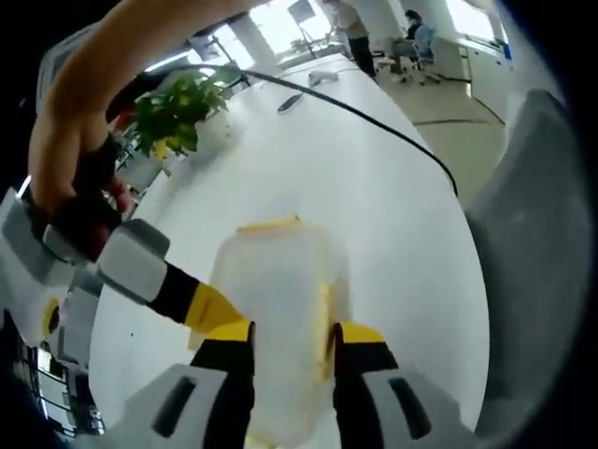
Question: Quick one: how much further out is pixel 301,94 than pixel 350,263 in cm? Roughly is fine.
Answer: 37 cm.

Question: Depth of pixel 242,155 from the viewer in cm? Roughly is fine.
Answer: 46 cm.

Question: What's the camera depth reading for pixel 408,160 in cm? Roughly is fine.
Answer: 24 cm.

Question: What is the distance between the camera and pixel 388,244 in cm? Roughly is fine.
Answer: 19 cm.

Question: Estimate how far from the lens pixel 183,231 is. I need it in cm. Roughly is fine.
Answer: 39 cm.

Question: If you measured straight from pixel 388,244 to pixel 408,160 with a ruler, what would you get in cm? Roughly is fine.
Answer: 14 cm.

Question: How much distance separates the camera from pixel 143,314 in cm? Roughly is fine.
Answer: 31 cm.

